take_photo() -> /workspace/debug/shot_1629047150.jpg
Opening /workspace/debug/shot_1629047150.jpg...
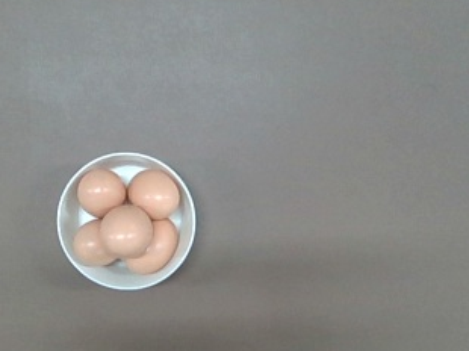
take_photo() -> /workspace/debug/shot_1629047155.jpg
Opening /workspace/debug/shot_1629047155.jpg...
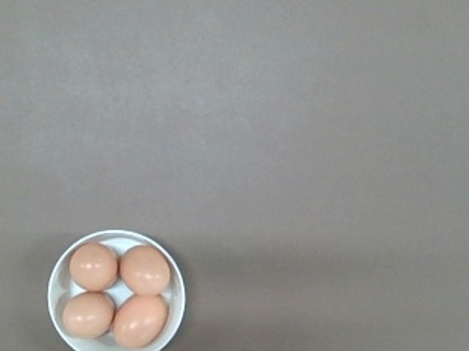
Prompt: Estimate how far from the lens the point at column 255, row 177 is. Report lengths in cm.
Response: 54.8

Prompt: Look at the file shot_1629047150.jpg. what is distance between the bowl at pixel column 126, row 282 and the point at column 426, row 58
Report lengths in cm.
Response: 33.7

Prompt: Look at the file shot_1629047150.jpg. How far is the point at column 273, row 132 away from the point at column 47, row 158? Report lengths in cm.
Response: 20.9

